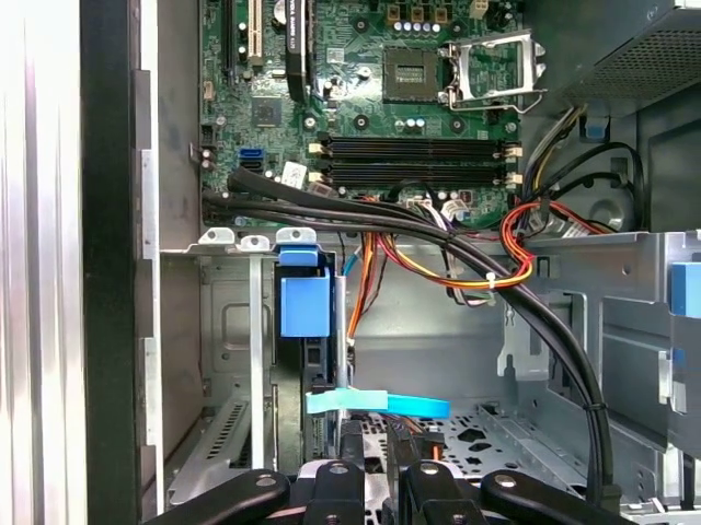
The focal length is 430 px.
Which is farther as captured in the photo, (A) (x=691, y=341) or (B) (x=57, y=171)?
(B) (x=57, y=171)

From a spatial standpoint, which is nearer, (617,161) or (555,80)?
(555,80)

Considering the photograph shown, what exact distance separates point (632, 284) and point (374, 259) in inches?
5.66

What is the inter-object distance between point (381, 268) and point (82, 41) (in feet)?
0.797

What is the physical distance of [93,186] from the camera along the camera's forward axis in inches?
6.57

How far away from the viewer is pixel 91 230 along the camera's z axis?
0.548 ft

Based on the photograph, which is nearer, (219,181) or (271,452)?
(271,452)

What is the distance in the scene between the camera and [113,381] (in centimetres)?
16.8

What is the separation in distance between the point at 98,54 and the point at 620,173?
1.224 feet

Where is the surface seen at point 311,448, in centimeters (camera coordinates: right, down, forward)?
(-1.8, 8.3, 19.7)

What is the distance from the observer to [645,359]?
0.211 m

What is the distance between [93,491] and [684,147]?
41.5 centimetres

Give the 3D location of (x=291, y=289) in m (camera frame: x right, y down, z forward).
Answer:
(-0.026, 0.010, 0.190)

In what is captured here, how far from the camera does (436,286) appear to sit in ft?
1.170

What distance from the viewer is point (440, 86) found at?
0.336m

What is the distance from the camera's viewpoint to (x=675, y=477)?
20.2 cm

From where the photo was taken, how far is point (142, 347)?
6.88 inches
